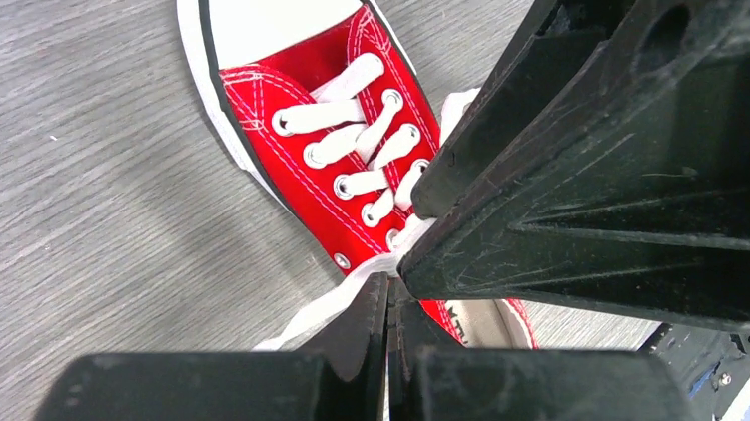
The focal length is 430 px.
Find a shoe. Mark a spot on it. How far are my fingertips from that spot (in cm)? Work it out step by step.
Where the fingertips would meet: pixel (384, 285), depth: about 14.9 cm
Shoe: pixel (315, 102), depth: about 16.3 cm
Forward = object depth - fingertip depth = 16.3 - 14.9 = 1.4 cm
Right of the fingertips: about -2.6 cm
Down from the fingertips: about -6.8 cm
Straight-line distance = sqrt(forward^2 + right^2 + down^2) = sqrt(1.4^2 + (-2.6)^2 + (-6.8)^2) = 7.4 cm
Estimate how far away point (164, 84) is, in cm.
18.1
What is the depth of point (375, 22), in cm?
18.1
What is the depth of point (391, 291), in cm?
12.8
